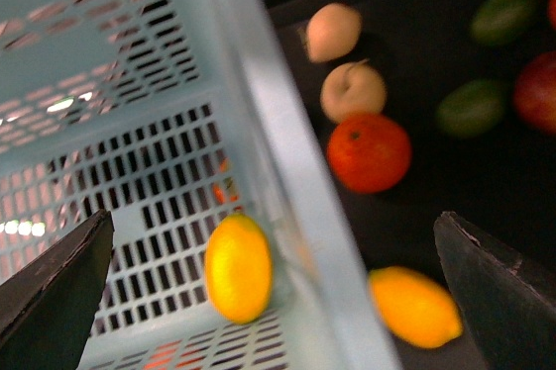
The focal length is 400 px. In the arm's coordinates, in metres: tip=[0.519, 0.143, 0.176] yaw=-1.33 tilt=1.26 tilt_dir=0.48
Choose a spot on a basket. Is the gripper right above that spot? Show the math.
Basket: pixel (287, 152)
Spot straight below the gripper: (377, 295)
Offset right in the picture ≈ -0.016 m
Offset up in the picture ≈ 0.053 m
Picture right, in the arm's axes = (cos(yaw), sin(yaw)) = (cos(-1.33), sin(-1.33)) = (0.238, -0.971)
Picture up, in the arm's axes = (-sin(yaw), cos(yaw)) = (0.971, 0.238)
Move = offset right × picture right + offset up × picture up = -0.016 × (0.238, -0.971) + 0.053 × (0.971, 0.238) = (0.048, 0.028) m
Goal = tip + move = (0.519, 0.143) + (0.048, 0.028) = (0.567, 0.171) m
Distance to move = √(0.048² + 0.028²) = 0.056 m
Lined up (within 0.02 m)? 0.056 ≥ 0.02, so no
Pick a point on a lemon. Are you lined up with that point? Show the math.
Lemon: pixel (239, 266)
Spot straight below the gripper: (377, 295)
Offset right in the picture ≈ -0.134 m
Offset up in the picture ≈ 0.065 m
Picture right, in the arm's axes = (cos(yaw), sin(yaw)) = (cos(-1.33), sin(-1.33)) = (0.238, -0.971)
Picture up, in the arm's axes = (-sin(yaw), cos(yaw)) = (0.971, 0.238)
Move = offset right × picture right + offset up × picture up = -0.134 × (0.238, -0.971) + 0.065 × (0.971, 0.238) = (0.031, 0.146) m
Goal = tip + move = (0.519, 0.143) + (0.031, 0.146) = (0.550, 0.289) m
Distance to move = √(0.031² + 0.146²) = 0.149 m
Lined up (within 0.02 m)? 0.149 ≥ 0.02, so no
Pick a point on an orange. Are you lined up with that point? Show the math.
Orange: pixel (367, 152)
Spot straight below the gripper: (377, 295)
Offset right in the picture ≈ -0.053 m
Offset up in the picture ≈ 0.222 m
Picture right, in the arm's axes = (cos(yaw), sin(yaw)) = (cos(-1.33), sin(-1.33)) = (0.238, -0.971)
Picture up, in the arm's axes = (-sin(yaw), cos(yaw)) = (0.971, 0.238)
Move = offset right × picture right + offset up × picture up = -0.053 × (0.238, -0.971) + 0.222 × (0.971, 0.238) = (0.203, 0.104) m
Goal = tip + move = (0.519, 0.143) + (0.203, 0.104) = (0.722, 0.247) m
Distance to move = √(0.203² + 0.104²) = 0.228 m
Lined up (within 0.02 m)? 0.228 ≥ 0.02, so no
